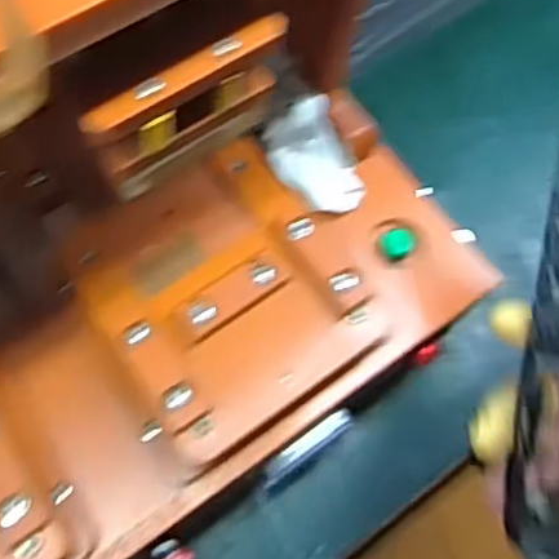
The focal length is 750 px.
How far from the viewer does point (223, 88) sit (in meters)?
0.26

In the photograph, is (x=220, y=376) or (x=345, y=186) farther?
(x=345, y=186)

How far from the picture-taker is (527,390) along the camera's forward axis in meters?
0.34

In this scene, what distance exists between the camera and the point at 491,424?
34.0 cm

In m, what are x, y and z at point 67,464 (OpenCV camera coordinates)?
(-0.105, 0.089, 0.379)

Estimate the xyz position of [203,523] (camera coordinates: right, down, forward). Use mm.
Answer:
(-49, 146, 486)

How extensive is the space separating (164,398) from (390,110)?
37.1 centimetres

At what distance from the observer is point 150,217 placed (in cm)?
39.3

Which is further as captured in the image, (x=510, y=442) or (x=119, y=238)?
(x=119, y=238)

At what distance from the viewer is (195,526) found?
0.48 meters

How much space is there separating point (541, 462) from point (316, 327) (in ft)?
0.41

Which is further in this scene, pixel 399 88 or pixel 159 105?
pixel 399 88

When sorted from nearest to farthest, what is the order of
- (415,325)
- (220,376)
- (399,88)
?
(220,376) → (415,325) → (399,88)

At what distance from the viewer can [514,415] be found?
13.36 inches

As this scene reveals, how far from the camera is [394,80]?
0.63 meters

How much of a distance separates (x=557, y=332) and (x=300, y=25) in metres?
0.20

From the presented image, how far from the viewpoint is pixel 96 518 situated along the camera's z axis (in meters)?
0.37

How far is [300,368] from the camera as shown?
0.37 m

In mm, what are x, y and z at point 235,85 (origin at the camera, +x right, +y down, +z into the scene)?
(-16, -69, 260)

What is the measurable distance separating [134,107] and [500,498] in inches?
8.65

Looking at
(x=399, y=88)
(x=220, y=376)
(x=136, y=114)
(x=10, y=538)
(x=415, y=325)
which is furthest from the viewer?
(x=399, y=88)

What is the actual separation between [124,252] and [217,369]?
0.249 ft

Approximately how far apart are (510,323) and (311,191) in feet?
0.45
